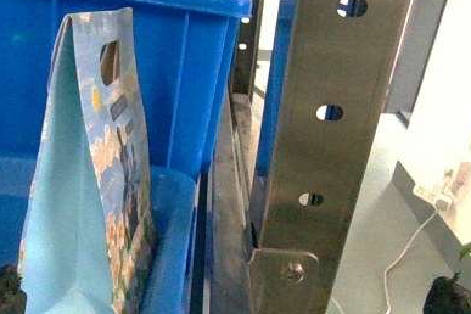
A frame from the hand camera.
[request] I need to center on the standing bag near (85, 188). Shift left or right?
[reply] left
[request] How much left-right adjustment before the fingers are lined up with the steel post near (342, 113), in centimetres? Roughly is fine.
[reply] right 7 cm
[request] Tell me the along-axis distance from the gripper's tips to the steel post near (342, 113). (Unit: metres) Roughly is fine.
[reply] 0.14 m
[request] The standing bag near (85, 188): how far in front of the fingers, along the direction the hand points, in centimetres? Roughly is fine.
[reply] 11 cm
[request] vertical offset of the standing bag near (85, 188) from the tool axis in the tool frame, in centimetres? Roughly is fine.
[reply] down 4 cm
